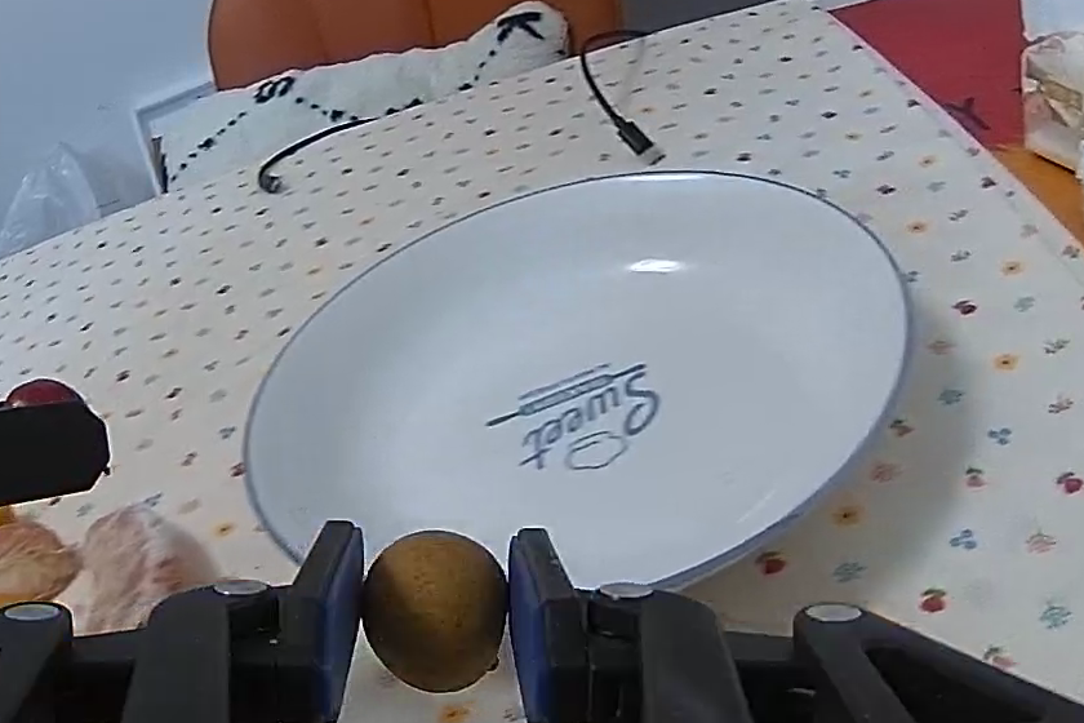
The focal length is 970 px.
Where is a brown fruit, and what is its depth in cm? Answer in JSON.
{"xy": [431, 591], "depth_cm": 12.1}
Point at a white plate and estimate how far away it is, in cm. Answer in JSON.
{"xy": [640, 369], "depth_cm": 32.1}
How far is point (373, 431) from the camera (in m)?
0.330
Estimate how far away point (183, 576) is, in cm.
29.4
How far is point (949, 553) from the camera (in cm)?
22.3
